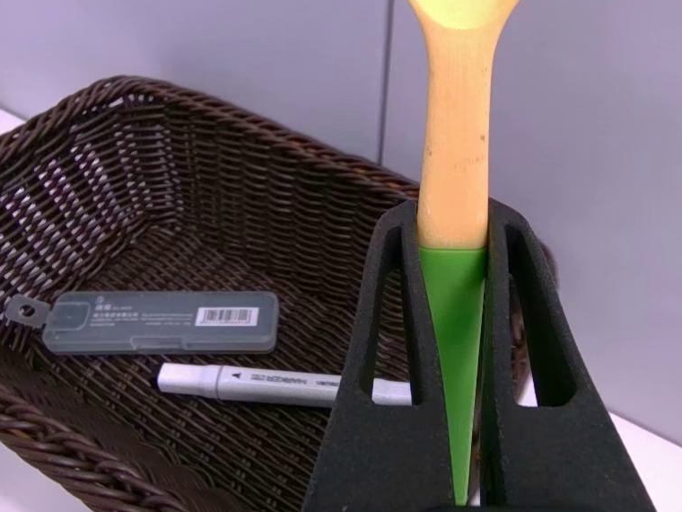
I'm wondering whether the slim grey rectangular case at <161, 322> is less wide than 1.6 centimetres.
No
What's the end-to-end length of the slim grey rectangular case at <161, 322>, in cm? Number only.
14.3
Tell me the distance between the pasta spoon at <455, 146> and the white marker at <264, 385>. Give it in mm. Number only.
244
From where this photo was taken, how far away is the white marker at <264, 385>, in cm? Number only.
31.1
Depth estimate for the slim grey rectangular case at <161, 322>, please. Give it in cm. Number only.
32.5
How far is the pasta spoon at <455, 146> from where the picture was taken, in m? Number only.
0.099
